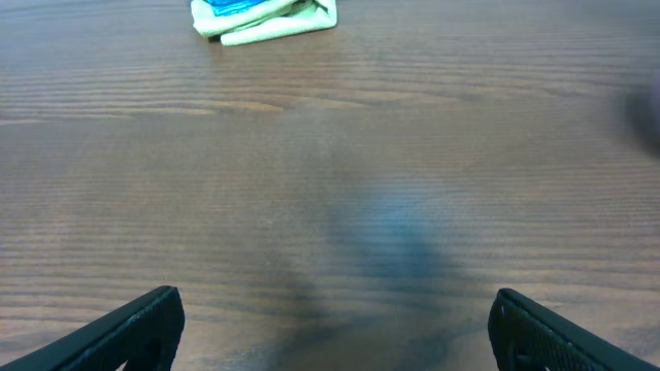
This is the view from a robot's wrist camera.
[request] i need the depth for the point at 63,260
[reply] around 0.223 m
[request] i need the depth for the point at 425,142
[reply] around 0.275 m
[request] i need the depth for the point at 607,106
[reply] around 0.294 m
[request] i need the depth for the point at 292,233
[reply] around 0.230 m
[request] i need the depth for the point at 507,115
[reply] around 0.291 m
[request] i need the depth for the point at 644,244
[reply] around 0.218 m
